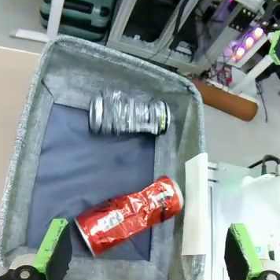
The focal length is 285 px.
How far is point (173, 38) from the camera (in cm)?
146.5
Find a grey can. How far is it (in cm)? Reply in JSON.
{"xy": [129, 115], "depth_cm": 41.7}
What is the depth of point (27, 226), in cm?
32.5
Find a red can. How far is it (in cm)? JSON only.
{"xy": [129, 215], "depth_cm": 32.6}
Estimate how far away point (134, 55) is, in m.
1.51
